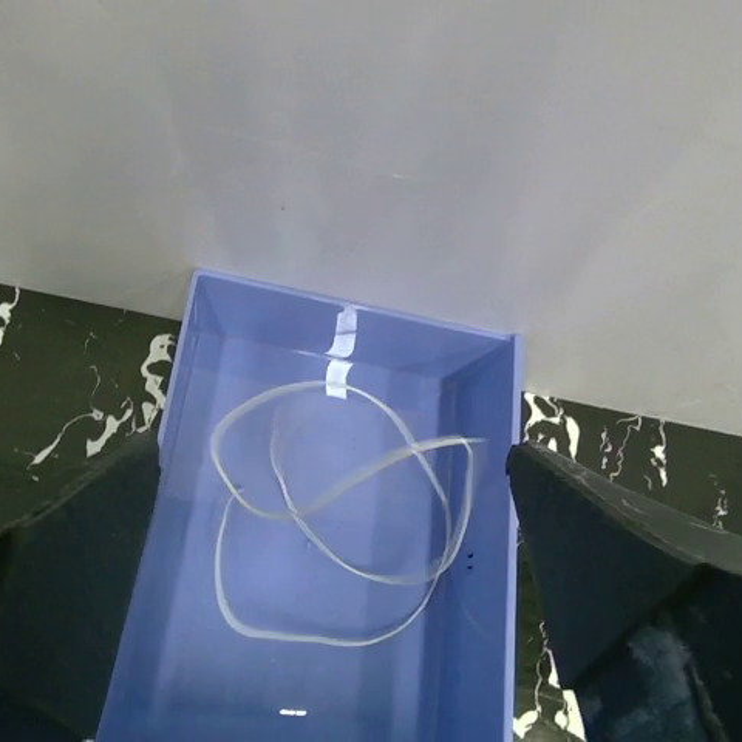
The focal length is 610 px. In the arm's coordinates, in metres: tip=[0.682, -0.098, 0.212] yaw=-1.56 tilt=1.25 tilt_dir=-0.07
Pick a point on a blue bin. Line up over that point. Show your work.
Blue bin: at (194, 679)
Spot straight below the gripper: (259, 537)
Offset right in the image ≈ -0.027 m
Offset up in the image ≈ -0.068 m
Image right, in the arm's axes = (cos(yaw), sin(yaw)) = (cos(-1.56), sin(-1.56)) = (0.011, -1.000)
Image up, in the arm's axes = (-sin(yaw), cos(yaw)) = (1.000, 0.011)
Move = offset right × image right + offset up × image up = -0.027 × (0.011, -1.000) + (-0.068) × (1.000, 0.011) = (-0.068, 0.026) m
New position = tip + move = (0.682, -0.098) + (-0.068, 0.026) = (0.614, -0.072) m
Length of the move = √((-0.068)² + 0.026²) = 0.073 m
Already lined up (within 0.02 m)? 0.073 ≥ 0.02, so no
